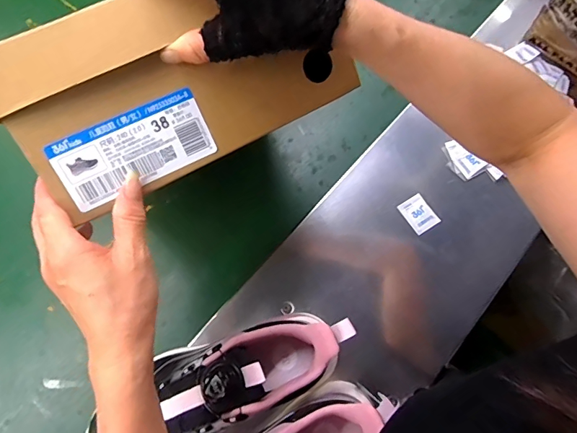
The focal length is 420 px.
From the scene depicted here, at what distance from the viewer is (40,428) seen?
1.521 feet

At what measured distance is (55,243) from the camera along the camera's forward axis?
10.48 inches

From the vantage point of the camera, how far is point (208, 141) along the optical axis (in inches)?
12.35

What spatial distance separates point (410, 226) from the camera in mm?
529

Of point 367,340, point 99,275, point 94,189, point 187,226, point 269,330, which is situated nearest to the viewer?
point 99,275

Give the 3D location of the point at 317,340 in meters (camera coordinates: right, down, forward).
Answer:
(0.026, 0.111, 0.374)

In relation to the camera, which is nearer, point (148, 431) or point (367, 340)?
point (148, 431)

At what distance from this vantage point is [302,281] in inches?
20.57

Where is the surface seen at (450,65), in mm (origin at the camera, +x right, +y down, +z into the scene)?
(110, -103, 285)

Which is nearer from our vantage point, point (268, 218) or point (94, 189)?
point (94, 189)

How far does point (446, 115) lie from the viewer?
31.9 centimetres

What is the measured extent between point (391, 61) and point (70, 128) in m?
0.223

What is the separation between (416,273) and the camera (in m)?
0.523

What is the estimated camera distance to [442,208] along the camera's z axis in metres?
0.539

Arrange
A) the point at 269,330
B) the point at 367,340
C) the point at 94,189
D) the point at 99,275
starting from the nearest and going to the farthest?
the point at 99,275, the point at 94,189, the point at 269,330, the point at 367,340

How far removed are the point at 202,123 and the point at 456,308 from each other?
377 mm

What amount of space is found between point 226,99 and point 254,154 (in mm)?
288

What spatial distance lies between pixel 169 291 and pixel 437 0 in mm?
639

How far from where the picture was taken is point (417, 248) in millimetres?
526

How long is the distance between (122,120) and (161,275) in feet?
0.933

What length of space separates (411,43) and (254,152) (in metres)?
0.350

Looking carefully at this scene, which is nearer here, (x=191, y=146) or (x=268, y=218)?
(x=191, y=146)

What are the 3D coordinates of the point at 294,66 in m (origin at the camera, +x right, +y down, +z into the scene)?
(0.005, -0.115, 0.320)
